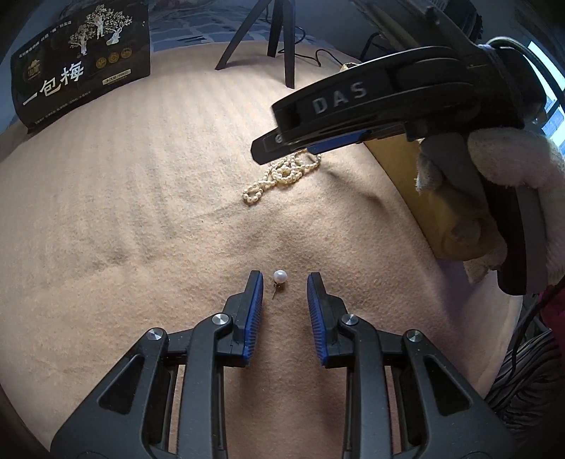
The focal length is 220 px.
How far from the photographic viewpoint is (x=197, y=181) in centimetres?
16.3

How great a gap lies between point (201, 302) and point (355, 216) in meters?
0.140

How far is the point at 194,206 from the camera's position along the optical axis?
0.501ft

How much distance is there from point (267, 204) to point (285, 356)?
0.112 m

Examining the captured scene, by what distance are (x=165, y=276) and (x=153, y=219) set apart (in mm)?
44

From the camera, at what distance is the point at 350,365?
6.8 cm

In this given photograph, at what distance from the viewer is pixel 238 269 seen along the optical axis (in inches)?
5.47

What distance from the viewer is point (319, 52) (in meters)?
0.403

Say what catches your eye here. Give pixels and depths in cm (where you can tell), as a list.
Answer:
- pale fuzzy glove (509, 159)
- single white pearl stud earring (280, 276): 13.9 cm

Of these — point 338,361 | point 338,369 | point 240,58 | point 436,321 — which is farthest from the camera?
point 240,58

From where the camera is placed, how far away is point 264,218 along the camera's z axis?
16.2 cm

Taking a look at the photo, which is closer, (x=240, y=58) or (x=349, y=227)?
(x=349, y=227)

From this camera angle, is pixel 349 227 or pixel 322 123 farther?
pixel 349 227

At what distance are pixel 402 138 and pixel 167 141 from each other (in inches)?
8.93

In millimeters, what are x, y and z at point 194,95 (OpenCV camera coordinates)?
(-110, -158, 219)

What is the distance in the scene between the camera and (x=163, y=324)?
110 mm

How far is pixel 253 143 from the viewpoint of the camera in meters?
0.146

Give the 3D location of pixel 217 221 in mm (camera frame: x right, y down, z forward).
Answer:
(-47, -1, 152)
